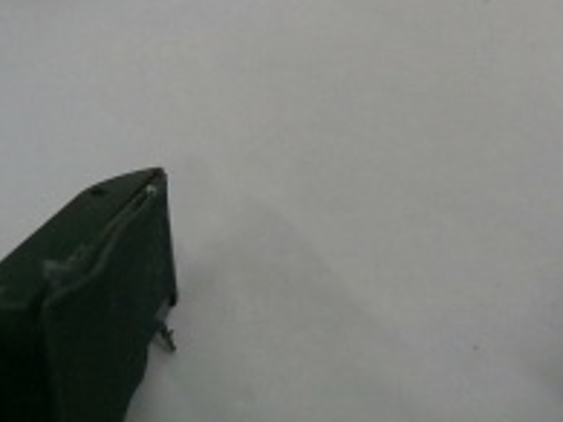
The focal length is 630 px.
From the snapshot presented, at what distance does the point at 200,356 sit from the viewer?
103mm

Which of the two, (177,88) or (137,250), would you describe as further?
(177,88)

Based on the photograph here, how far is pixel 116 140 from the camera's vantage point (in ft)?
0.399

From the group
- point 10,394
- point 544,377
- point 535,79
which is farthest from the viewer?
point 535,79

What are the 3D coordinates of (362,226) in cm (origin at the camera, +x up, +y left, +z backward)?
(-0.3, -1.4, -10.9)

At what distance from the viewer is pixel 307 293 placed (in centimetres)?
10.5

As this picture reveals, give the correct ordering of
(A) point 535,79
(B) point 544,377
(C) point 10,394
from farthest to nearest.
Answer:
(A) point 535,79 > (B) point 544,377 > (C) point 10,394

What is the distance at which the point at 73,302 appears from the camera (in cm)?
6.6

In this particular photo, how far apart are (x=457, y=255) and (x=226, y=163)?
1.76 inches

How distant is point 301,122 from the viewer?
11.9cm

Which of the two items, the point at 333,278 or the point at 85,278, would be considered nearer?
the point at 85,278

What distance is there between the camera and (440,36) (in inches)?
4.89

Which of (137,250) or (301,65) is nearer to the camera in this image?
(137,250)

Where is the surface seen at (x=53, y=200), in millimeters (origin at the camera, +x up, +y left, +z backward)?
(2, 40, -118)

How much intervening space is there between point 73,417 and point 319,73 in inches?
3.11

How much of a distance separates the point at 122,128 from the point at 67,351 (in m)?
0.065

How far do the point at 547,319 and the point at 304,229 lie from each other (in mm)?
43

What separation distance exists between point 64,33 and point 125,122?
27 millimetres

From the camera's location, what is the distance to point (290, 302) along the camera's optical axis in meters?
0.105

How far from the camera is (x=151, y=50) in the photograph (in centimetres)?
13.0

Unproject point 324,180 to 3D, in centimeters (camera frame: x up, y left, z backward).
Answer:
(0.6, -0.8, -11.3)

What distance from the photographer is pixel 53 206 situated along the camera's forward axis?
0.117 metres
